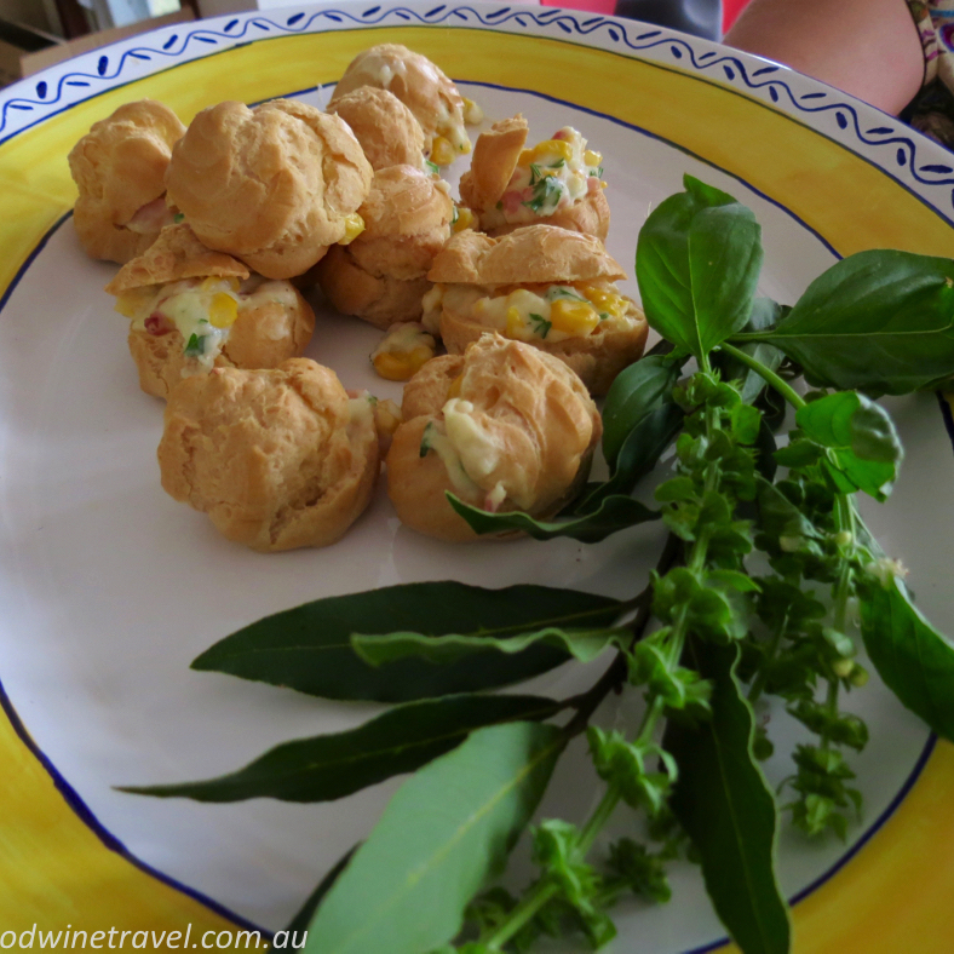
Input: How wide is the choux pastry puff at <270, 454>, so I know how far to open the claw in mm? Digits only.
Output: 45
Input: Can u tell how long the creamy cheese filling at <535, 309> is
Use mm. Digits only.
Output: 46
Input: wondering how long the pastry puff lid at <523, 258> is
Use mm. Digits only.
Output: 40
